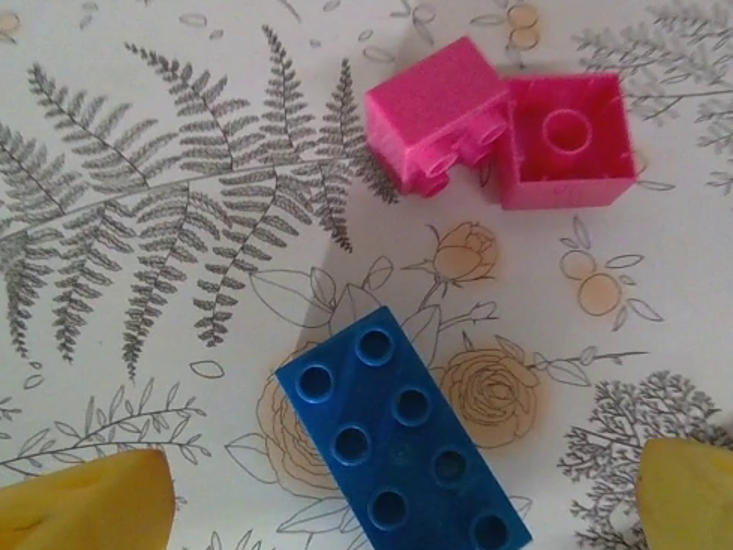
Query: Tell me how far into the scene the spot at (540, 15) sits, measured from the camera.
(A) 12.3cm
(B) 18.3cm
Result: (B) 18.3cm
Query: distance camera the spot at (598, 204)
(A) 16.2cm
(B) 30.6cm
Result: (A) 16.2cm
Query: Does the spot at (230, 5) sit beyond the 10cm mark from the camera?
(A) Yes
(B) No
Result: (A) Yes
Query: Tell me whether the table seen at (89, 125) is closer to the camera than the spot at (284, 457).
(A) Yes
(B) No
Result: (B) No
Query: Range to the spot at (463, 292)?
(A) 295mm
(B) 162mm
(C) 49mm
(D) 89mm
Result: (B) 162mm
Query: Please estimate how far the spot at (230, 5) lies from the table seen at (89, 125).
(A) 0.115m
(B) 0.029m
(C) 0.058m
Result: (C) 0.058m
